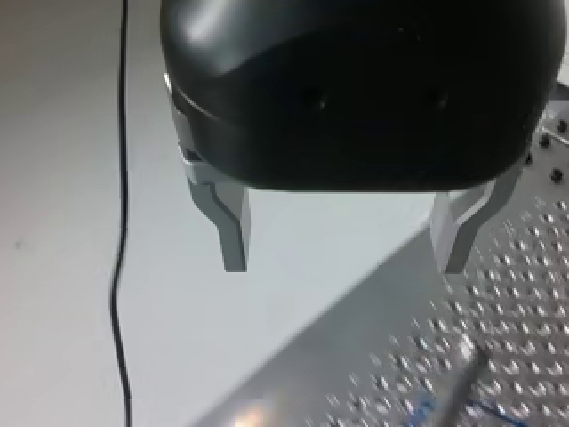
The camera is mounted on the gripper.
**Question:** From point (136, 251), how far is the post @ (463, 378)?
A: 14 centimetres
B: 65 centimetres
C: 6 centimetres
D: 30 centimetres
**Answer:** D: 30 centimetres

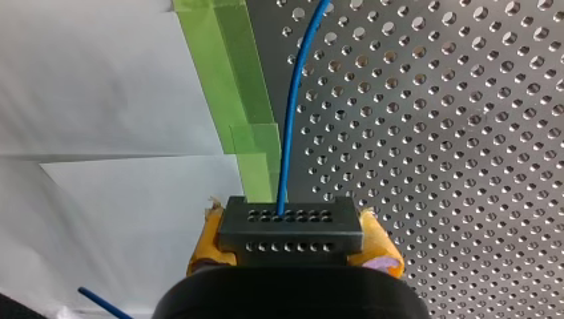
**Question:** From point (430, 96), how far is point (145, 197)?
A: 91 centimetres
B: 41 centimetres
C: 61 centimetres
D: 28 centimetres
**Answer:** D: 28 centimetres

